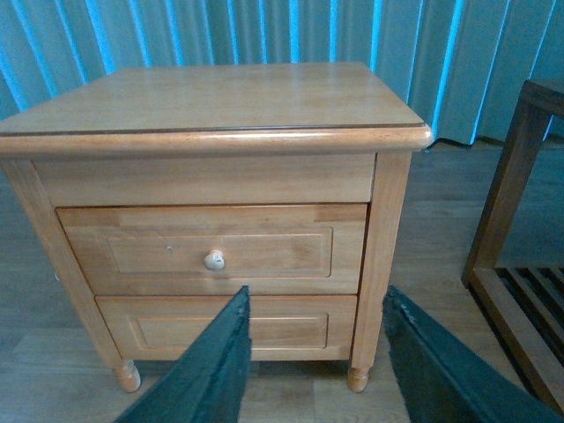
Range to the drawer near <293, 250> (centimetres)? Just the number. 44.1
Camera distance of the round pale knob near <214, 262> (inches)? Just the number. 16.8
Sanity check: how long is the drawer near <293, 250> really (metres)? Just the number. 0.367
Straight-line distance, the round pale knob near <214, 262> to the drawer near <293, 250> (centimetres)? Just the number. 9.8
